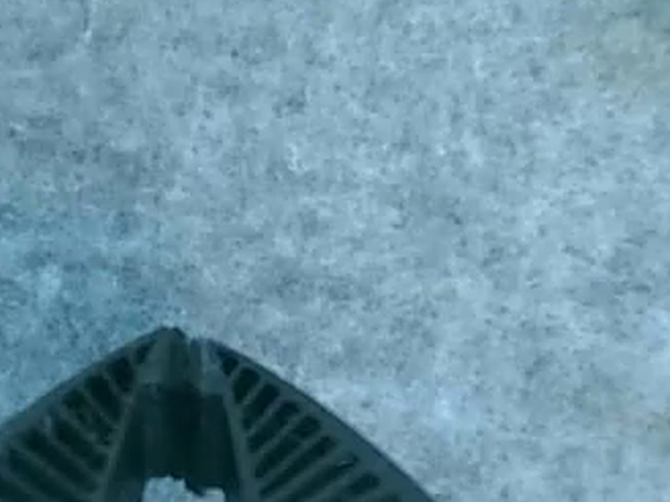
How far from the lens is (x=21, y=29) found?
0.143m

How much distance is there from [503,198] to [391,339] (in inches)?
1.11

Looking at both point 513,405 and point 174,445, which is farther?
point 513,405

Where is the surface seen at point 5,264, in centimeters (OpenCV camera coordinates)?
(-5.1, 0.2, 13.8)

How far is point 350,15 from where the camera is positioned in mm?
148

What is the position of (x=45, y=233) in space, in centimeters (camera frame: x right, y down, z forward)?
(-4.5, -0.3, 14.0)

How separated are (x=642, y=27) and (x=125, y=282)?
0.092 meters

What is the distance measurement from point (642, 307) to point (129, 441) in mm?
82

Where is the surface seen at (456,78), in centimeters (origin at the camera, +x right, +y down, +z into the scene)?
(1.9, -2.8, 14.8)

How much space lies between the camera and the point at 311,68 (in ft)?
0.481

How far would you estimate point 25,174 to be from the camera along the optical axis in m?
0.140

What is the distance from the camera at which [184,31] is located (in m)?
0.145

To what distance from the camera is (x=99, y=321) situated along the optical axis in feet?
0.455

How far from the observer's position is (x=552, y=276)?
0.146m

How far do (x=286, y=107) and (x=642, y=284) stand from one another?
0.061 metres

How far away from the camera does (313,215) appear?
144 mm

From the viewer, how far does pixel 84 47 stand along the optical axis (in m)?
0.144

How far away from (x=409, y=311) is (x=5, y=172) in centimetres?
6.7

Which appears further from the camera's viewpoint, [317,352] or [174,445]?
[317,352]

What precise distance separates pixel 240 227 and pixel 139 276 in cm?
1.7

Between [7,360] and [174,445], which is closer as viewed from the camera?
[174,445]
